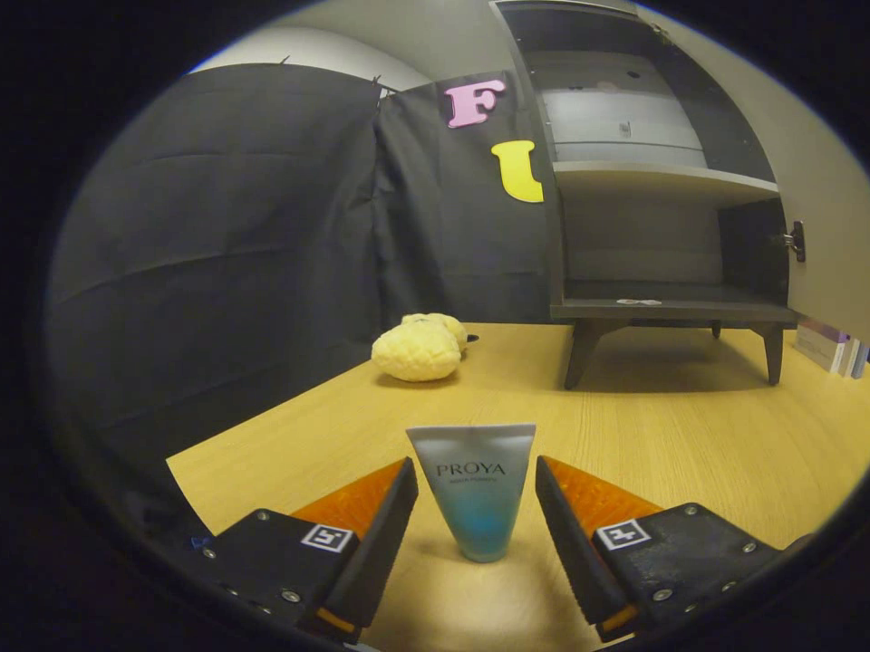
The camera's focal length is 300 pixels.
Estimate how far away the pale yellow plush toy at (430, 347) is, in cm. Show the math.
Real span: about 14.6 cm
Edge pixels: (372, 347), (464, 347)
Apparent span = 464 - 372 = 92 px
Distance from the camera = focal length * real span / apparent span = 300 * 14.6 / 92 = 47.6 cm
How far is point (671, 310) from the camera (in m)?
0.312
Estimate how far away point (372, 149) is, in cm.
85.8
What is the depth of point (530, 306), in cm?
90.0
